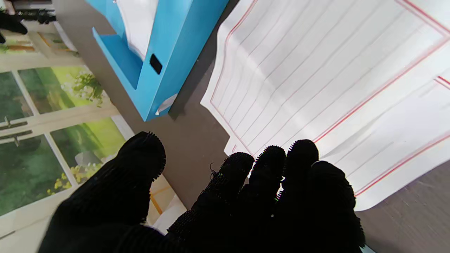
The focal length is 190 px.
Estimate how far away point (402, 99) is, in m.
0.156
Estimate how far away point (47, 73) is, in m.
0.649
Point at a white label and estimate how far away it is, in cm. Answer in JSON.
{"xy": [165, 104], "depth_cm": 38.4}
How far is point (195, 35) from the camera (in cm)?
25.5
